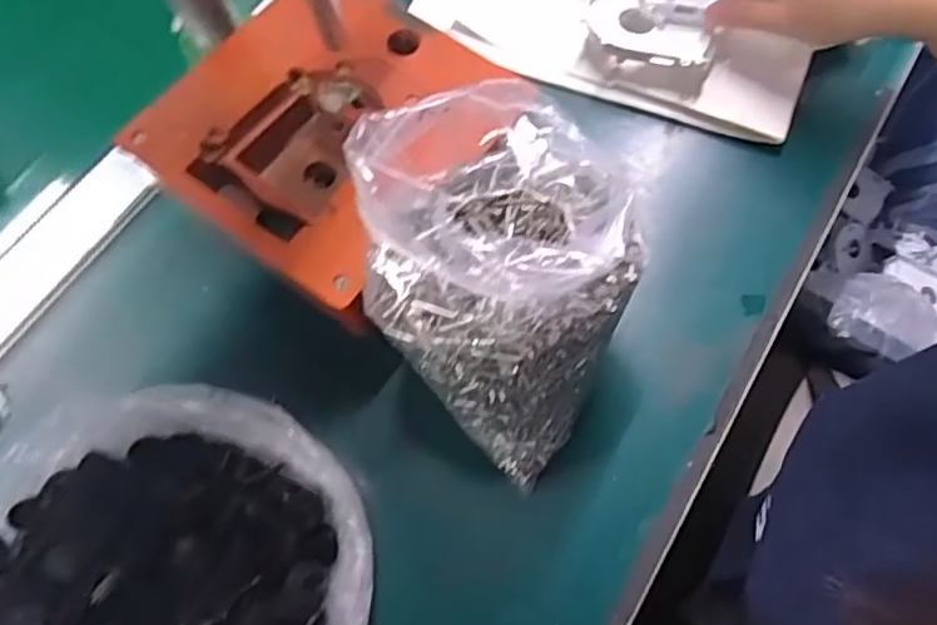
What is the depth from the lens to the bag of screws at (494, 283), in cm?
33.2
